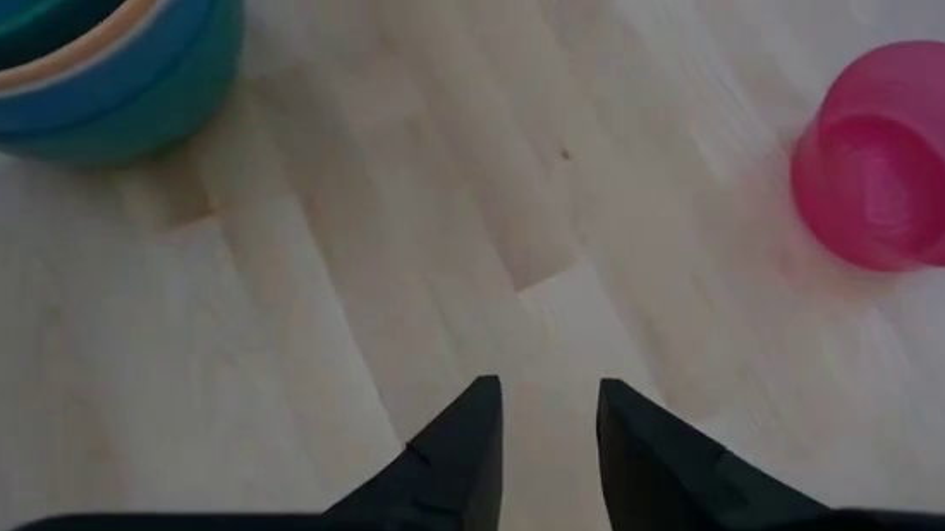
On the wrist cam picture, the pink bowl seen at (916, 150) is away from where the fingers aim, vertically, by 3.0 centimeters up.
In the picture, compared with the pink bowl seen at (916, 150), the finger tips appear lower.
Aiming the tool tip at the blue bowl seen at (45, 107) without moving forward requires 18.9 centimeters to the left and 5.3 centimeters up.
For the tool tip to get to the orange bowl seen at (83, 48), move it 16.6 centimeters to the left, 7.4 centimeters up and 13.5 centimeters forward.
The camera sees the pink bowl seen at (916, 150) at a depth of 31.1 centimeters.
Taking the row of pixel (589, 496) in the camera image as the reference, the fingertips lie above it.
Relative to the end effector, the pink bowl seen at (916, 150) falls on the right.
